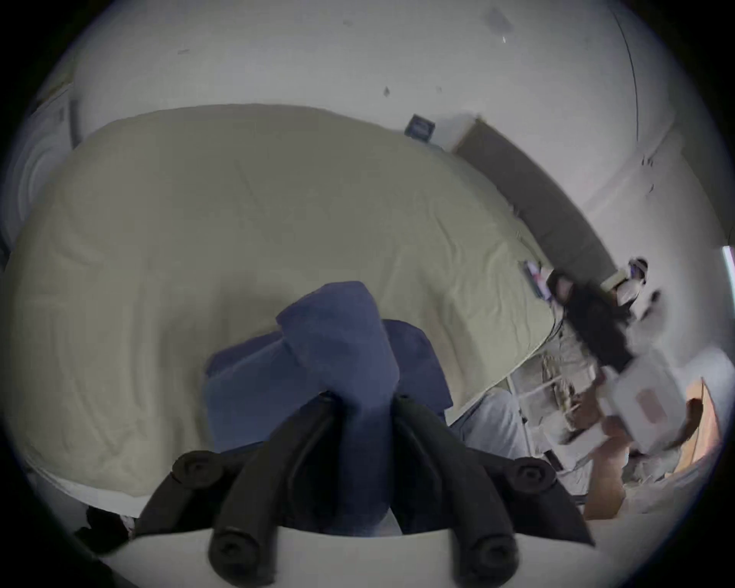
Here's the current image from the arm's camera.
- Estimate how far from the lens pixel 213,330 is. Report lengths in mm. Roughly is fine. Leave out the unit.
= 196
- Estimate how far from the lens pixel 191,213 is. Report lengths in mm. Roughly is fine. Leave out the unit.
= 244
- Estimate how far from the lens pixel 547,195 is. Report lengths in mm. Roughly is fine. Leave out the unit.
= 705
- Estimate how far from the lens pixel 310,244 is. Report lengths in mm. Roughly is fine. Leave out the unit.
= 306
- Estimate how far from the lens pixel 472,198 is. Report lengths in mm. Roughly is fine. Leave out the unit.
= 712
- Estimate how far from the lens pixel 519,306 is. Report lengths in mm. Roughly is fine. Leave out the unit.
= 488
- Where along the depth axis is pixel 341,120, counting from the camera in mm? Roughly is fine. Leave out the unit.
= 710
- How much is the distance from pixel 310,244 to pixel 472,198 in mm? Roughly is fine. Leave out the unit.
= 695
